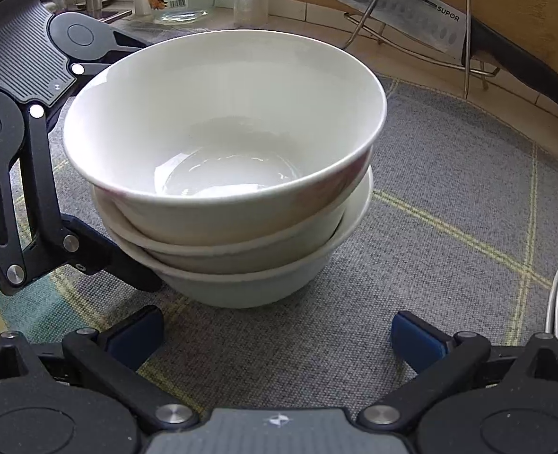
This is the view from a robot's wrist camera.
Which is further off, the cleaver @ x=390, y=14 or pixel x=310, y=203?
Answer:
cleaver @ x=390, y=14
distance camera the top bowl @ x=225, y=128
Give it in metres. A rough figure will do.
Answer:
0.15
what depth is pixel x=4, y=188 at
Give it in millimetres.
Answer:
103
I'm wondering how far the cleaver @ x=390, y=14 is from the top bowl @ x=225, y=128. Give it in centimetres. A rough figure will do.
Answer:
25
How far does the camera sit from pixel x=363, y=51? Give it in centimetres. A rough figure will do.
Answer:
36
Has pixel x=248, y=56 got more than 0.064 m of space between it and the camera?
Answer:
Yes
